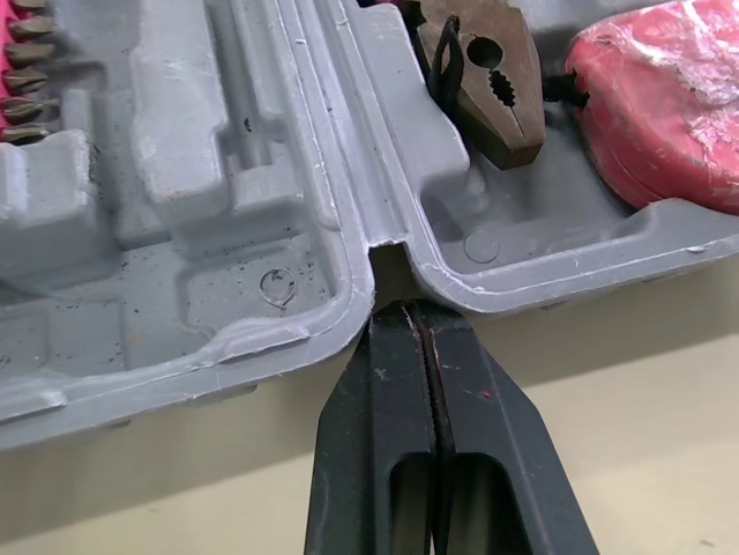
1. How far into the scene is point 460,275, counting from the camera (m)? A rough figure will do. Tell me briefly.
The camera sees point 460,275 at a depth of 0.08 metres.
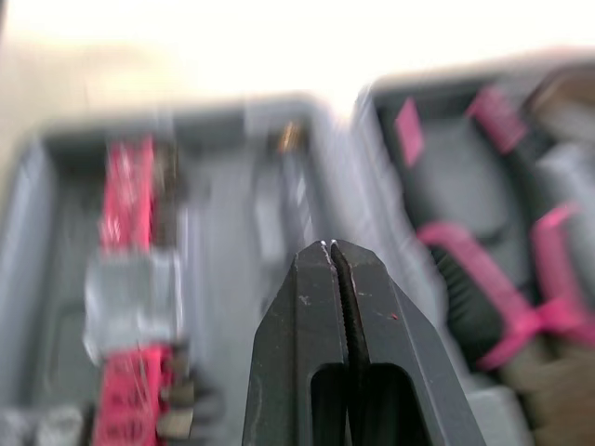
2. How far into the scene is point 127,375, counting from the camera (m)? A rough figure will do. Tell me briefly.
The camera sees point 127,375 at a depth of 0.10 metres.
